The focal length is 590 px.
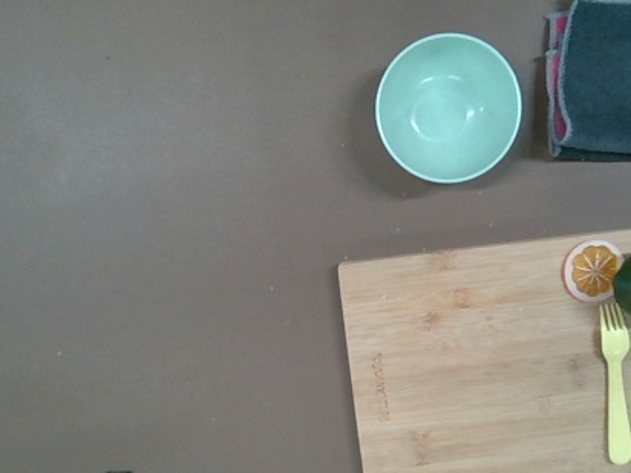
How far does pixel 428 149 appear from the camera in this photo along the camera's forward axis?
1.717 ft

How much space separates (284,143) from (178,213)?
11.8 cm

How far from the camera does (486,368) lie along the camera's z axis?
0.538 meters

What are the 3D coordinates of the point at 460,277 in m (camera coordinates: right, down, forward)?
(0.132, 0.038, 0.533)

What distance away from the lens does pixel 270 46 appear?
0.542 metres

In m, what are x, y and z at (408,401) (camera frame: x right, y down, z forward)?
(0.087, 0.156, 0.546)

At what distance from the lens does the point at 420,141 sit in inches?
20.71

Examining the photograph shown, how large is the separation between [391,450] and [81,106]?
1.407ft

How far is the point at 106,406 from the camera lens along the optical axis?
0.580 meters

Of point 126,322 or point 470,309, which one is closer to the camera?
point 470,309

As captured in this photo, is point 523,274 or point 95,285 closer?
point 523,274

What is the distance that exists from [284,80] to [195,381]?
29.5 centimetres

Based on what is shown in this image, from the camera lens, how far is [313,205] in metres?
0.551

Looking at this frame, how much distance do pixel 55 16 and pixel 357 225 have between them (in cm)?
32.7

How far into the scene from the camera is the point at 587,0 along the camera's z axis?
50.6 cm

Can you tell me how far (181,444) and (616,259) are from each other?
0.448 meters

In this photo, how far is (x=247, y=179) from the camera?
55.3 cm

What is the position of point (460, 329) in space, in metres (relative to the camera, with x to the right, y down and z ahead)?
(0.134, 0.086, 0.536)

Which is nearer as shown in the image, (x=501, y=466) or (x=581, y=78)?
(x=581, y=78)

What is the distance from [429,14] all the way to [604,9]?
0.491 ft

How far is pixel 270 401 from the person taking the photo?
0.569 metres
